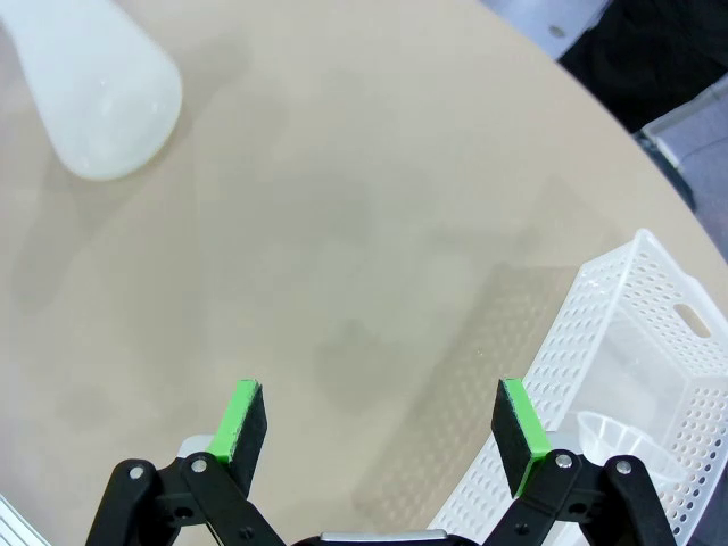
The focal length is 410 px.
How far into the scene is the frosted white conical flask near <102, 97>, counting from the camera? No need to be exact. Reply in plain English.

It's 0.19 m away.

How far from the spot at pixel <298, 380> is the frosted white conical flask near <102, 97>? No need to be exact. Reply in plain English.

0.21 m

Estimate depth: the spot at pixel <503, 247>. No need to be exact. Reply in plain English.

Its depth is about 0.29 m.

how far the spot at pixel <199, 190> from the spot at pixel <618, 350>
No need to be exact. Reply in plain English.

My estimate is 0.34 m.

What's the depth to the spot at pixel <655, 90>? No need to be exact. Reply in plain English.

The camera is 0.63 m from the spot at pixel <655, 90>.

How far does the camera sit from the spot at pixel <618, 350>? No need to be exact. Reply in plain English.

The camera is 0.29 m from the spot at pixel <618, 350>.

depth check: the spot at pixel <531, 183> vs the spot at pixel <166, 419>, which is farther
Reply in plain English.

The spot at pixel <531, 183> is farther.

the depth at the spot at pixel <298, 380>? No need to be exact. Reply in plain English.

Roughly 0.25 m.

